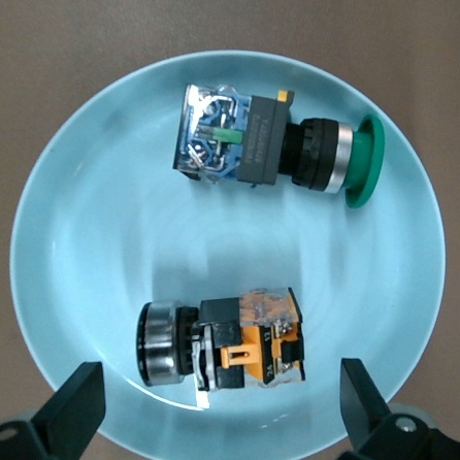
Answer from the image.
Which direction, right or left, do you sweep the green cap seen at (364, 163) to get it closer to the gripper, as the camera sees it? Left.
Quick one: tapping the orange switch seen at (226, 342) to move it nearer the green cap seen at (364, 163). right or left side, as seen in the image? Left.
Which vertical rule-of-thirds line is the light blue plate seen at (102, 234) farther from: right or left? Right.
